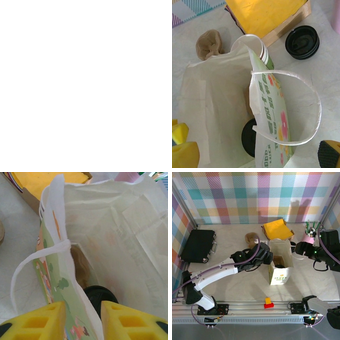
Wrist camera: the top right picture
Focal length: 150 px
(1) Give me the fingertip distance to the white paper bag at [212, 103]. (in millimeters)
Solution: around 228 mm
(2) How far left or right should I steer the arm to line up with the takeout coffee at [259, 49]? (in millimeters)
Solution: right: 3 mm
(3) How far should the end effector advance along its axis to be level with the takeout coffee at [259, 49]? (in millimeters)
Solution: around 288 mm
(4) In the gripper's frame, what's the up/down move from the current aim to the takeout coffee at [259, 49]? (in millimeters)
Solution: up: 9 mm
